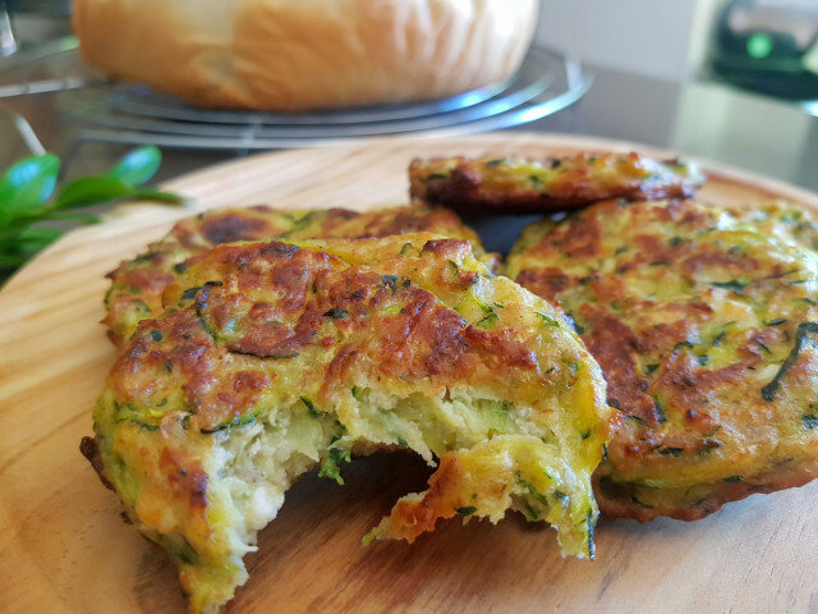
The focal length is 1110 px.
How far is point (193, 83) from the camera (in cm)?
37.0
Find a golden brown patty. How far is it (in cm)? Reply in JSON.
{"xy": [253, 225], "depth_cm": 26.0}
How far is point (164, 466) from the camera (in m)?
0.191
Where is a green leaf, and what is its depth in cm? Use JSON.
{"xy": [91, 192], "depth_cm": 29.5}
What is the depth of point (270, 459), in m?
0.199
